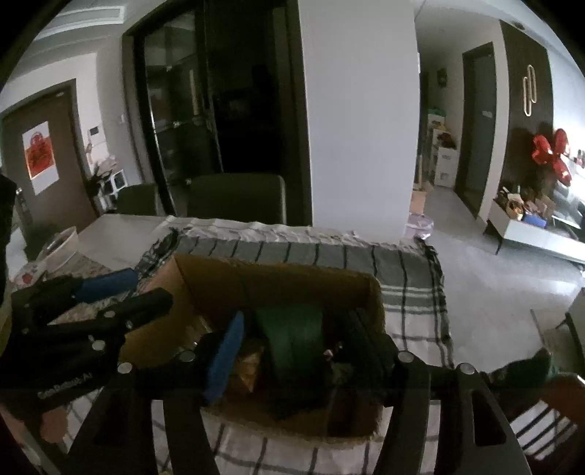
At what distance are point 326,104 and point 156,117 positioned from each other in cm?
140.4

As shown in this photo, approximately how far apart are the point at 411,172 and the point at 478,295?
0.958 m

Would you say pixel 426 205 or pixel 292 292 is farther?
pixel 426 205

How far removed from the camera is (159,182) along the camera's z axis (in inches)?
67.10

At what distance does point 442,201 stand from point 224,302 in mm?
2870

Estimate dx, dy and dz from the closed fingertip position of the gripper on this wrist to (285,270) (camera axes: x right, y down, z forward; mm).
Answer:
(-11, -19, 86)

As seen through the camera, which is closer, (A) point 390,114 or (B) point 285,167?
(A) point 390,114

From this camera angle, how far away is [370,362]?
7.8cm

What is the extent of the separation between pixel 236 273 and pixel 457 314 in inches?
54.50

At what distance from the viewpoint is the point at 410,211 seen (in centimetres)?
156.8

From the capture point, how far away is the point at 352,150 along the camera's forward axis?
1.096 meters

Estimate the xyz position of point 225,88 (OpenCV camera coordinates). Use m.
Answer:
(-0.468, -1.087, 1.158)

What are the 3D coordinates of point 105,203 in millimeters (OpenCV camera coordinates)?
(-1976, -502, 1666)

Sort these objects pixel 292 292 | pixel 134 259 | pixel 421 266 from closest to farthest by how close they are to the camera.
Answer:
pixel 292 292
pixel 421 266
pixel 134 259

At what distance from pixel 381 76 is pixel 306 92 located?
0.403m

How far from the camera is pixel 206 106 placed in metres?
1.226

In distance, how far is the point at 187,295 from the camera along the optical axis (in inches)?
10.57

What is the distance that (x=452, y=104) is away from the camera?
221.5cm

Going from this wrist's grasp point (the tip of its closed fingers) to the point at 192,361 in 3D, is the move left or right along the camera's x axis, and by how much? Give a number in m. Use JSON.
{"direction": "left", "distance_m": 0.041}

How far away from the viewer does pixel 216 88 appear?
3.794 ft

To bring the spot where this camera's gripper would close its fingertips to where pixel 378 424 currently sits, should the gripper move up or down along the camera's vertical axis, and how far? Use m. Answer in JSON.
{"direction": "down", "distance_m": 0.063}

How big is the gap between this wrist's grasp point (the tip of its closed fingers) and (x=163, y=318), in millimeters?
186

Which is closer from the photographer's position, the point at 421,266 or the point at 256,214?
the point at 421,266

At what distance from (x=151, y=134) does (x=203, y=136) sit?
0.572 m

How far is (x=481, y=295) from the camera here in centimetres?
114.5

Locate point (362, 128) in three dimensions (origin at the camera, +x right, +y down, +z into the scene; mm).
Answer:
(345, -639, 1007)

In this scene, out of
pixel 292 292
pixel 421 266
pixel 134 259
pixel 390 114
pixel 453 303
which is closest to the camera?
pixel 292 292
